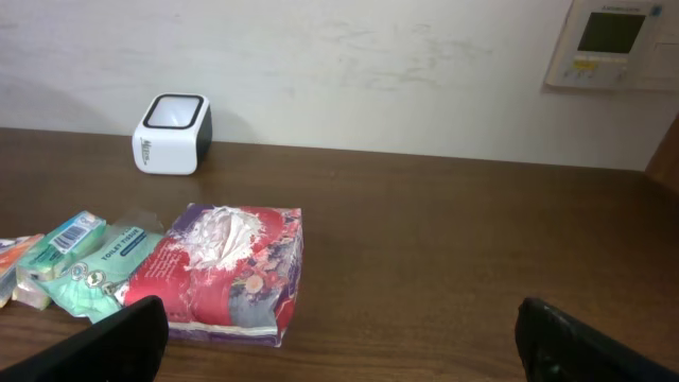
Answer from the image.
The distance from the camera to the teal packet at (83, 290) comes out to 25.9 cm.
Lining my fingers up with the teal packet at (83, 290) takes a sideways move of 19.3 cm to the left.
